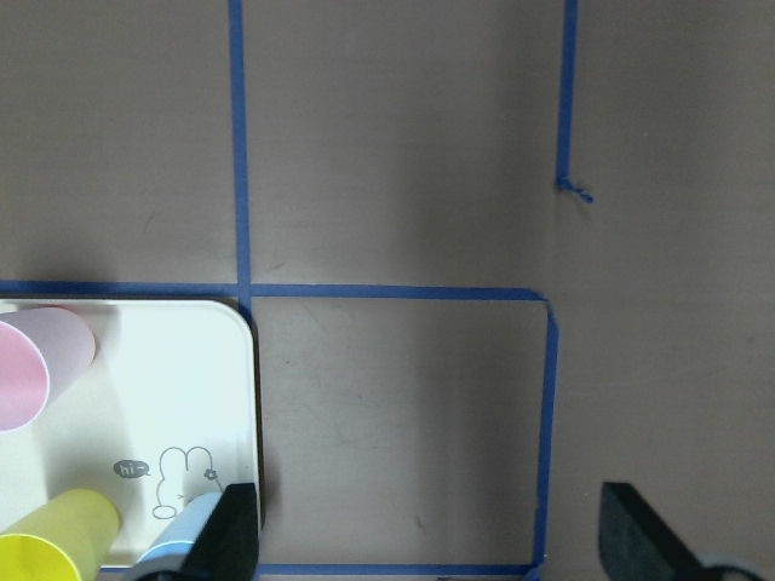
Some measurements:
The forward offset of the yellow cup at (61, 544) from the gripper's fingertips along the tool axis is 195 millimeters.
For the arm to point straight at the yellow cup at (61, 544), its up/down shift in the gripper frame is 133 millimeters down.
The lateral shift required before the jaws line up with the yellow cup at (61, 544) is 233 millimeters to the left.
